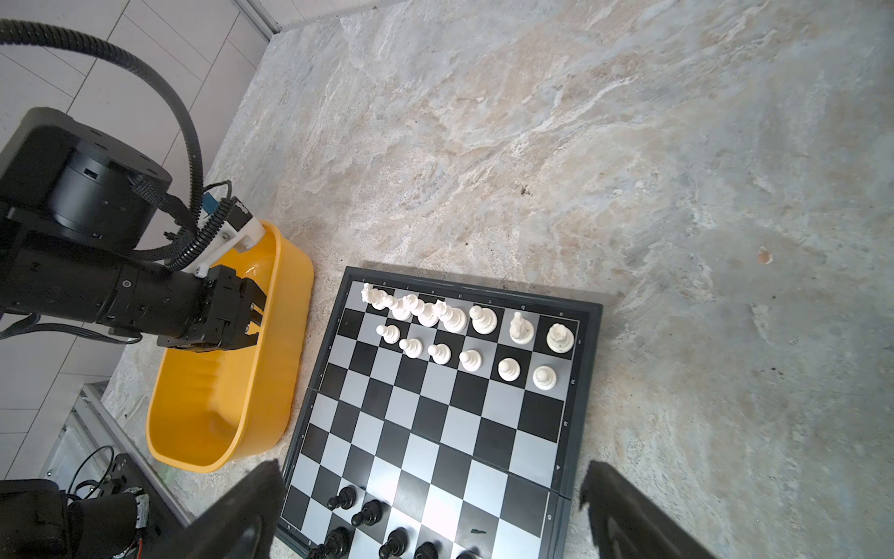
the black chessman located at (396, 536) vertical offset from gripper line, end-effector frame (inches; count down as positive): 6.9
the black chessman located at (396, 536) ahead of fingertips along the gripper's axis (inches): 3.1
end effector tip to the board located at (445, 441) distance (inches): 6.5
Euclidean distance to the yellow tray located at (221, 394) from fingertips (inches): 15.9
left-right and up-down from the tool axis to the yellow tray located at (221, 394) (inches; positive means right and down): (-10.2, 7.4)
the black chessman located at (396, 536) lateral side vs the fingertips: left
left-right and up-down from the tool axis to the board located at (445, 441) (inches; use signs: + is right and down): (0.6, 4.6)
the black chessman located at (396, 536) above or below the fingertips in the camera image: below
